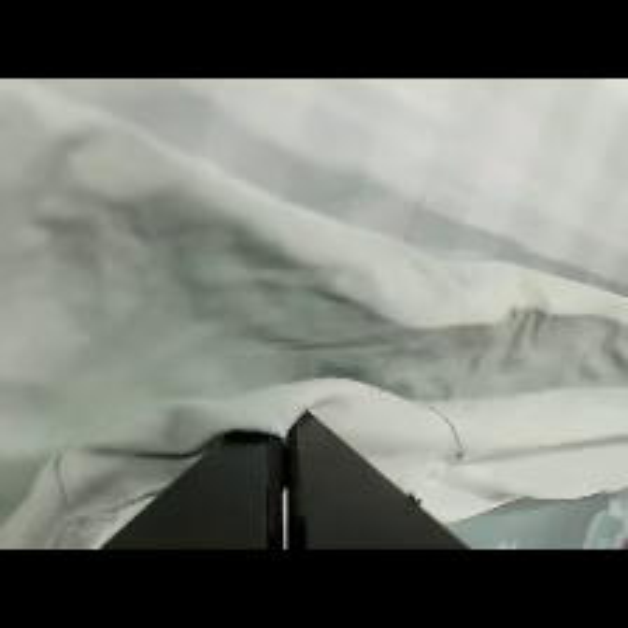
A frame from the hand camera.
<question>I'd like the distance from the camera to point (536, 124). No need to be exact. Reply in plain English.</question>
<answer>Close to 35 cm.</answer>
<question>Is point (321, 172) further back in the scene than point (472, 121)?</question>
<answer>no</answer>
<question>Determine the distance from point (121, 133) to point (458, 164). No need to be exact. Reply in plain English.</question>
<answer>I'd say 17 cm.</answer>
<question>Can you tell how far point (458, 164) is from the camera? No need to be exact. Reply in plain English.</question>
<answer>It's about 32 cm away.</answer>
<question>Depth of point (514, 262) from the viewer? No need to be exact. Reply in plain English.</question>
<answer>Somewhere near 38 cm.</answer>
<question>how far between point (321, 172) and point (536, 124)
No need to be exact. Reply in plain English.</question>
<answer>It's about 15 cm.</answer>
<question>Do you think point (121, 133) or point (461, 166) is closer to the camera? Reply in plain English.</question>
<answer>Point (121, 133).</answer>
